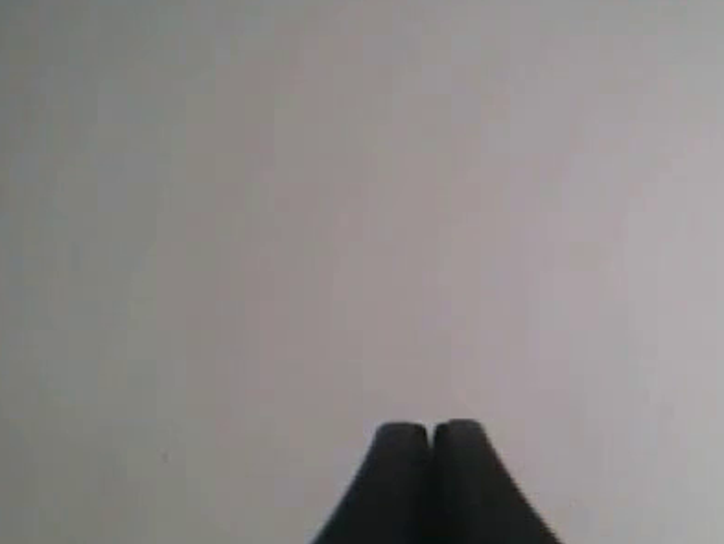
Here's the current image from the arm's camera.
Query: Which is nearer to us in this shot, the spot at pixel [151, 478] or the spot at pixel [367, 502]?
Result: Going with the spot at pixel [367, 502].
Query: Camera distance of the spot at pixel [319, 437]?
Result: It's about 29 inches away.
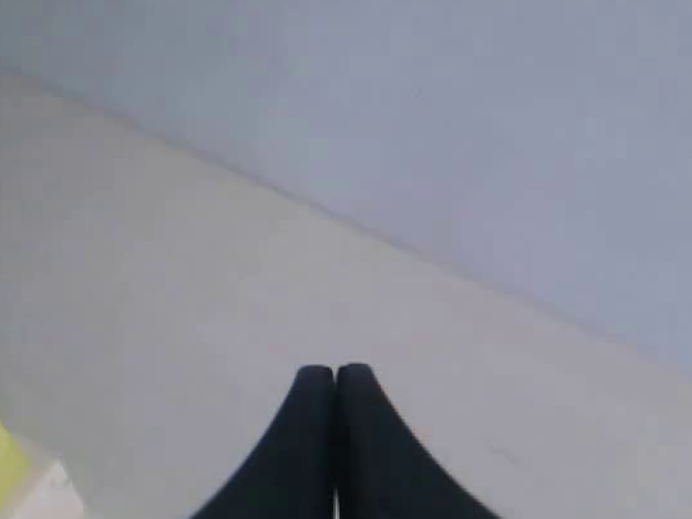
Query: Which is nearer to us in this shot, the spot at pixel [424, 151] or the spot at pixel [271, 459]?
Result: Going with the spot at pixel [271, 459].
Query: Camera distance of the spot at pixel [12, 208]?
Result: It's about 24 inches away.
